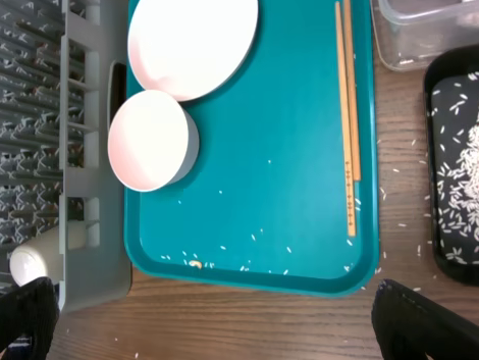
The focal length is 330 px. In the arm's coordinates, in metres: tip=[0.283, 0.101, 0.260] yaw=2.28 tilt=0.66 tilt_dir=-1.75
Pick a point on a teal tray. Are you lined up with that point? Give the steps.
Teal tray: at (255, 205)
Where the gripper would land if it went straight down: (329, 227)
Gap right in the picture: about -0.080 m
Gap up in the picture: about 0.021 m
Picture right, in the arm's axes = (cos(yaw), sin(yaw)) = (cos(2.28), sin(2.28)) = (-0.651, 0.759)
Picture up, in the arm's axes = (-sin(yaw), cos(yaw)) = (-0.759, -0.651)
Move = gap right * picture right + gap up * picture up = -0.080 * (-0.651, 0.759) + 0.021 * (-0.759, -0.651) = (0.036, -0.074) m
New position = tip + move = (0.283, 0.101) + (0.036, -0.074) = (0.319, 0.027) m
Length of the move = sqrt(0.036^2 + (-0.074)^2) = 0.082 m
Lined up (within 0.02 m)? 0.082 >= 0.02, so no
